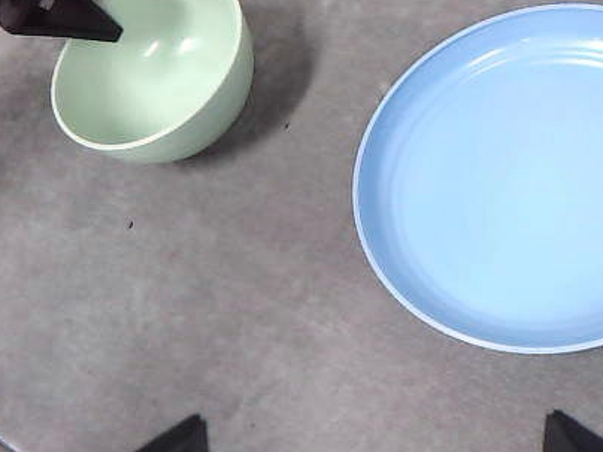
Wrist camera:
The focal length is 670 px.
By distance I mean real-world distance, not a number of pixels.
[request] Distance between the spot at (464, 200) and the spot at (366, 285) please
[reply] 2.9 in
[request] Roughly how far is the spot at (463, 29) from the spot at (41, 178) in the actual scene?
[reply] 12.4 in
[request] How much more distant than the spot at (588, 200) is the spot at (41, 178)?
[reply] 6.8 in
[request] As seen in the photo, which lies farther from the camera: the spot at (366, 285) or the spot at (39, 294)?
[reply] The spot at (39, 294)
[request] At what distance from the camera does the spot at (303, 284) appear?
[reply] 15.4 in
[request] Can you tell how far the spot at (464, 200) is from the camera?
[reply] 14.5 in
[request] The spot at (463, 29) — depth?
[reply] 16.9 in
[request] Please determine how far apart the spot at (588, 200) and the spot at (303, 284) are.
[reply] 6.5 in
